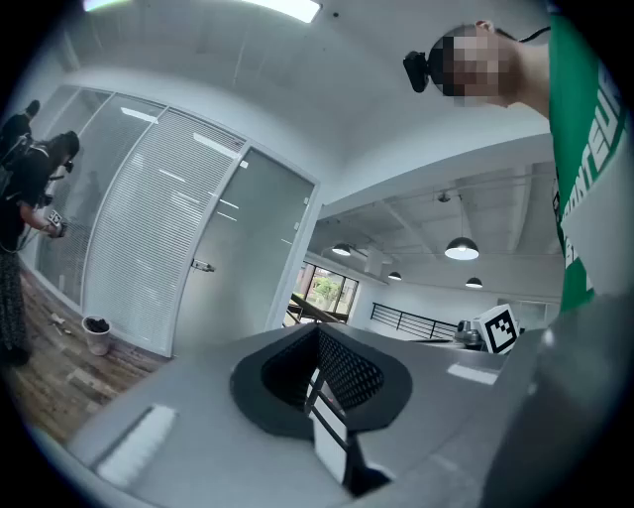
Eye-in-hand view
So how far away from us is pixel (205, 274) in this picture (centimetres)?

Around 119.3 cm.

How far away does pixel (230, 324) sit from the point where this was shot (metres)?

Around 1.288 m.

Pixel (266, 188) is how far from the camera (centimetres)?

Around 148.4 cm.

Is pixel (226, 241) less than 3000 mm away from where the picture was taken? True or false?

True.

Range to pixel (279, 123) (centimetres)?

Around 147.8 cm.

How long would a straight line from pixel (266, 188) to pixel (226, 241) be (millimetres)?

Around 695 mm.

